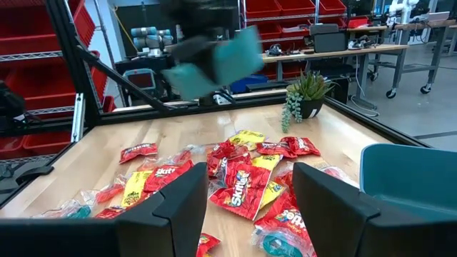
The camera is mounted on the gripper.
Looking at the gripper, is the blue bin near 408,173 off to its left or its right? Right.
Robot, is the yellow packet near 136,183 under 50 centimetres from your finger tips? Yep.
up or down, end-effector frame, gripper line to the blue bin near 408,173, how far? 9.9 centimetres down.
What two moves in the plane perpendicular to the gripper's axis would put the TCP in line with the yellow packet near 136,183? 16.7 centimetres left; 16.0 centimetres down.
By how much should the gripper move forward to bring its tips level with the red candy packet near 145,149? 36.6 centimetres.
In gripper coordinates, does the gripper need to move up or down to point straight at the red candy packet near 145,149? Down.
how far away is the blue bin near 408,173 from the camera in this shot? 29.4 centimetres.
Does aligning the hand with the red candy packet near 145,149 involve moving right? Nope.
